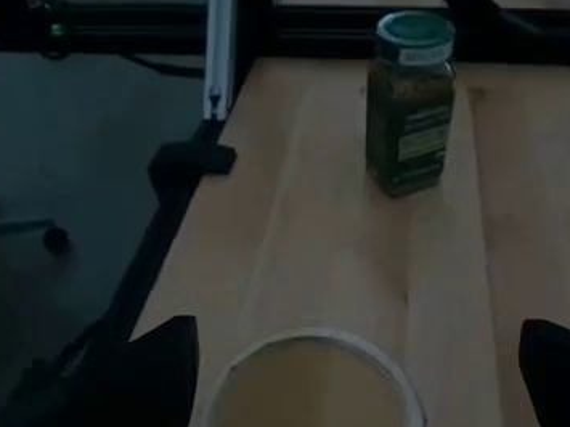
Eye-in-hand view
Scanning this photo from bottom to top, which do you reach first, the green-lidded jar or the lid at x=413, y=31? the green-lidded jar
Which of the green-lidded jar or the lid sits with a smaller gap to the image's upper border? the lid
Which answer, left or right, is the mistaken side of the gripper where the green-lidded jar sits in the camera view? left
